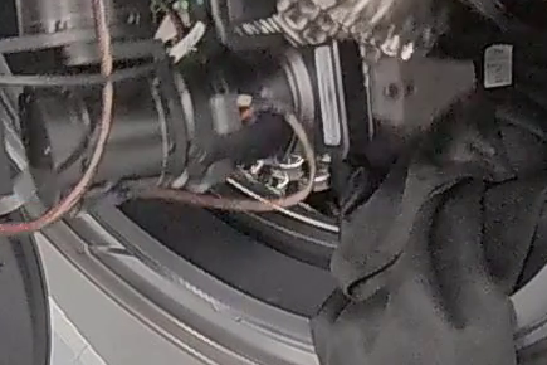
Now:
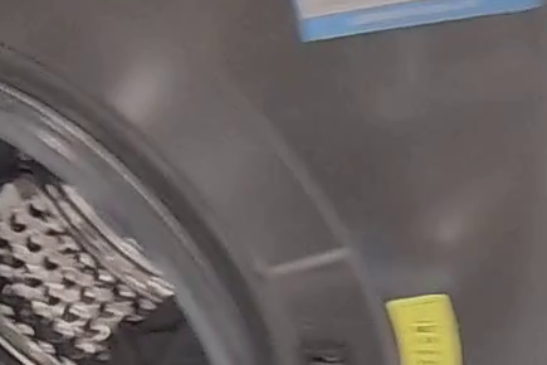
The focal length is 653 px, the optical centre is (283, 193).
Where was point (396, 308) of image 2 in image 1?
out of view
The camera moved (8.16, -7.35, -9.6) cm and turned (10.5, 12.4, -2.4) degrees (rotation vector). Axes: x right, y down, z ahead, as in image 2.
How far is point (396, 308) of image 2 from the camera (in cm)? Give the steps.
In image 1: out of view, so can't triangulate
Depth by eye ≈ 23.2 cm
